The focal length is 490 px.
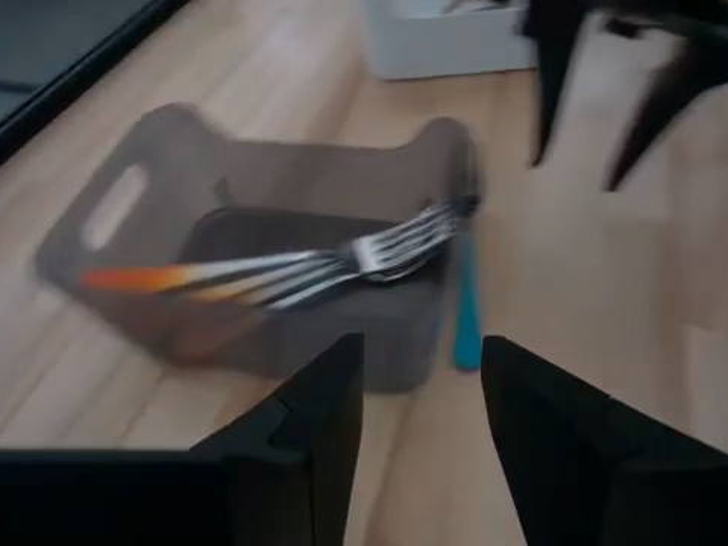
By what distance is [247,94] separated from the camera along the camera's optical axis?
45.4 cm

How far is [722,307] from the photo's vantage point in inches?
10.51

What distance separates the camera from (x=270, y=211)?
0.352 m

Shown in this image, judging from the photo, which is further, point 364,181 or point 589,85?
point 589,85

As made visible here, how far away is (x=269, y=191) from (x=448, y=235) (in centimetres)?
14.0

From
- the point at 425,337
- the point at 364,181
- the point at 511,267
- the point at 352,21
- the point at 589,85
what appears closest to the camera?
the point at 425,337

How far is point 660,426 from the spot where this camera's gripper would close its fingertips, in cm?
5.1

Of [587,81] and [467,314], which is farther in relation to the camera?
[587,81]

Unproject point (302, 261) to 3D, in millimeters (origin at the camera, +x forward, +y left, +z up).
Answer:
(293, 36, 7)

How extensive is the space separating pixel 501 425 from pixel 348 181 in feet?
0.957

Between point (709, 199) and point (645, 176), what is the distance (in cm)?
4.3

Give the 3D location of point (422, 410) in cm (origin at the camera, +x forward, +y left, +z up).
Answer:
(24.9, -3.0, -7.0)

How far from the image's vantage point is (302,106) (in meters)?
0.433

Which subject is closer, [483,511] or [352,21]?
[483,511]

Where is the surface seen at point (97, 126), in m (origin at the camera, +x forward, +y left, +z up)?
(0.446, 0.236, 0.130)

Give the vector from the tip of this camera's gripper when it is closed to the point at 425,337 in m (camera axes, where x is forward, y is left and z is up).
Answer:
(0.166, -0.019, -0.016)

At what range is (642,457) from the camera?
0.056m

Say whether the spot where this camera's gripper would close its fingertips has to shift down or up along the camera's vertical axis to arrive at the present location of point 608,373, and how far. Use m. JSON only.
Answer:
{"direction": "down", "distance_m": 0.032}

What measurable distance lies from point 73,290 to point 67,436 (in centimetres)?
7.9

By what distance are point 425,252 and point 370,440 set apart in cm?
11.6

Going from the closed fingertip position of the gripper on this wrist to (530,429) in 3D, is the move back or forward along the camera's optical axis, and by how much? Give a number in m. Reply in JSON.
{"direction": "back", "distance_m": 0.029}

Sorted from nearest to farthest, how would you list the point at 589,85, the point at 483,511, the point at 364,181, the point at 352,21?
1. the point at 483,511
2. the point at 364,181
3. the point at 589,85
4. the point at 352,21

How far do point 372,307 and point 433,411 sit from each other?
0.073m

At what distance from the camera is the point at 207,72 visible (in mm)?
489

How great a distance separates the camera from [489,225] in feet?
1.063

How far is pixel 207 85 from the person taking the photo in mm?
472

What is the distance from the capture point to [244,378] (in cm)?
27.1
